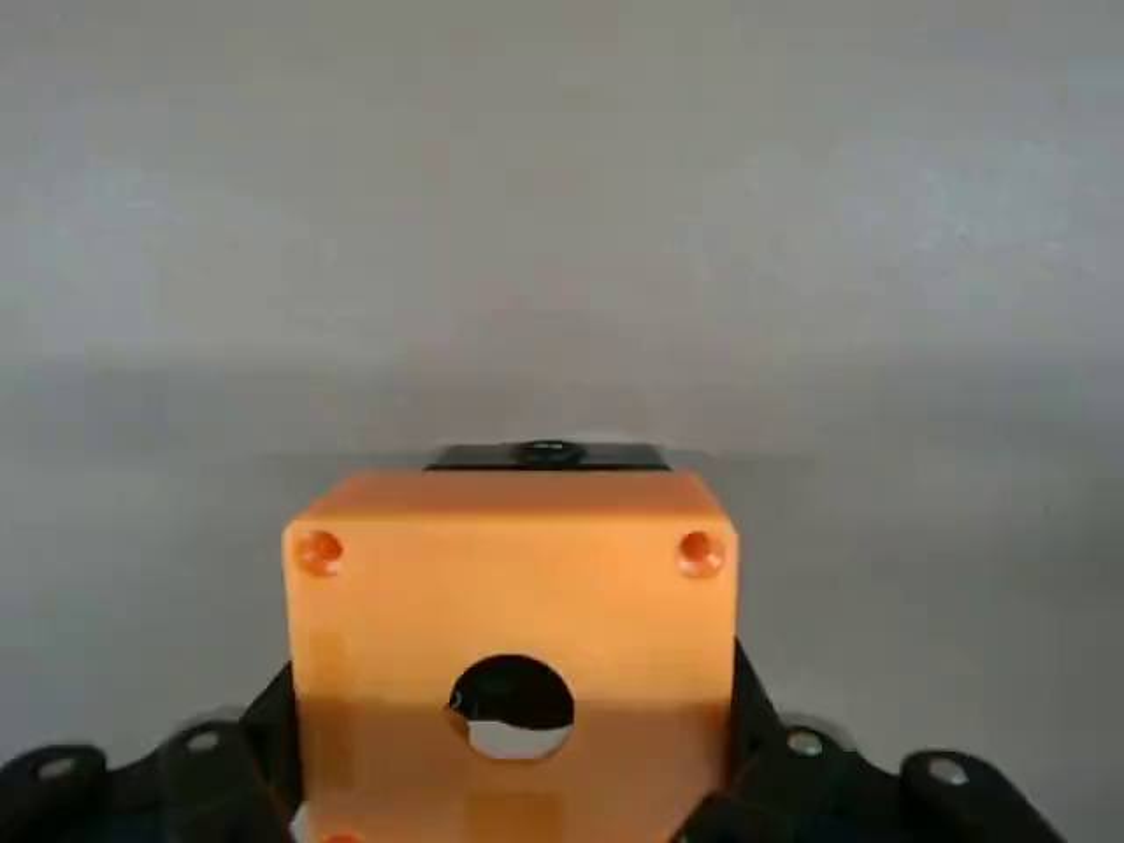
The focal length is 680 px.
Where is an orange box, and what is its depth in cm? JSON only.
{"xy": [599, 575], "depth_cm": 11.4}
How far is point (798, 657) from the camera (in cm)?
22.9
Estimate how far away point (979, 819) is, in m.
0.083
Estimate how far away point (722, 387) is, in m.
0.215
